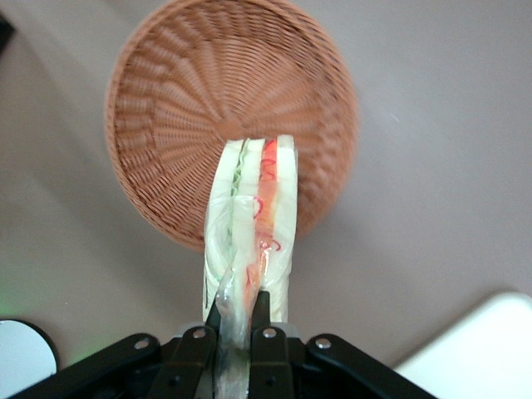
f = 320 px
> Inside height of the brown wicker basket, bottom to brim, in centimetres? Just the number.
4.8
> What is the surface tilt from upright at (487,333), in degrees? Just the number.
89
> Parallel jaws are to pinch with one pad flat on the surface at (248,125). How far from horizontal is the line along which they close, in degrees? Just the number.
83
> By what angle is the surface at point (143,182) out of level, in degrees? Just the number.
53
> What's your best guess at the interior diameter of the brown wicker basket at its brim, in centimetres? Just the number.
27.9
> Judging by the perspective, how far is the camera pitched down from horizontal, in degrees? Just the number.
75
